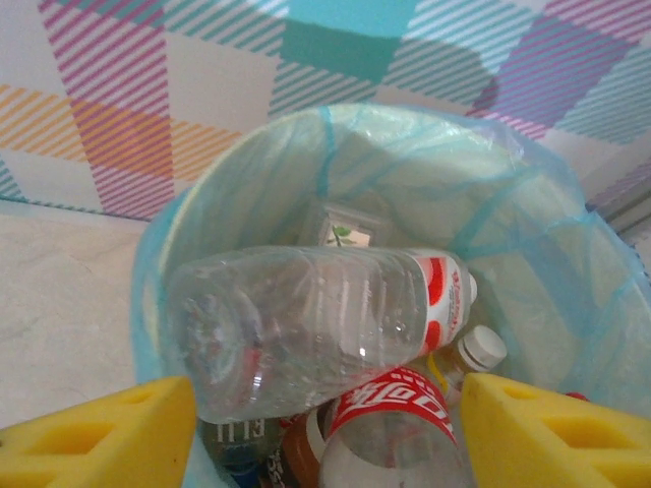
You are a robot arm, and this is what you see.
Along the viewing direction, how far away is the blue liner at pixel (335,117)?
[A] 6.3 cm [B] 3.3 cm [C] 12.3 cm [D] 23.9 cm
D
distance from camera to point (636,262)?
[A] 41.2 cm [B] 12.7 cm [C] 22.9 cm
C
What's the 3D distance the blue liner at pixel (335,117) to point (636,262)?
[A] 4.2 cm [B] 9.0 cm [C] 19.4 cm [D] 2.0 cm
C
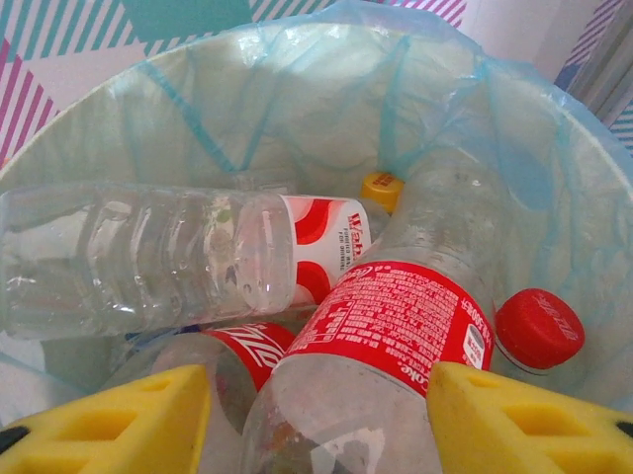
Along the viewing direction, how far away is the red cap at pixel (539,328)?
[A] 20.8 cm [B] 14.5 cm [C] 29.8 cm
B
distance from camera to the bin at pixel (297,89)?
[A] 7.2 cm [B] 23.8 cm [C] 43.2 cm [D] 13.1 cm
B
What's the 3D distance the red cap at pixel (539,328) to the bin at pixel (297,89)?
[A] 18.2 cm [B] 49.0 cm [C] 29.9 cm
A
